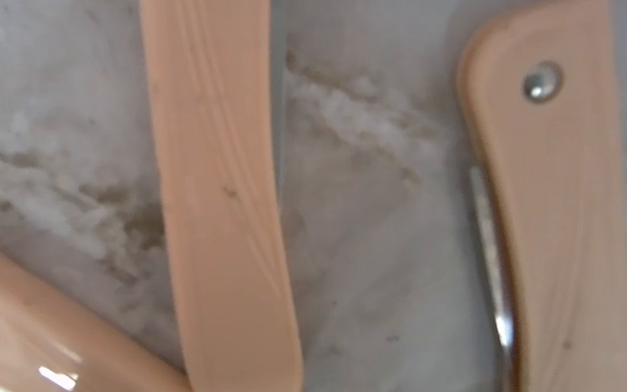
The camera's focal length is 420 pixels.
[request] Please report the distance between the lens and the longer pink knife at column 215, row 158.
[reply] Approximately 6.7 centimetres.
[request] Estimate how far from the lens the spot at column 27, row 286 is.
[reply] Approximately 7.2 centimetres.
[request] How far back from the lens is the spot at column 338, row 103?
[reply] Approximately 7.7 centimetres.
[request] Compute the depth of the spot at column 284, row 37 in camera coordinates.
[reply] Approximately 7.3 centimetres.
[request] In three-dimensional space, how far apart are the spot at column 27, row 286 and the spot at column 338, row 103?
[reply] Approximately 6.7 centimetres.
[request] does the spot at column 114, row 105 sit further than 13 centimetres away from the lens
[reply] No.
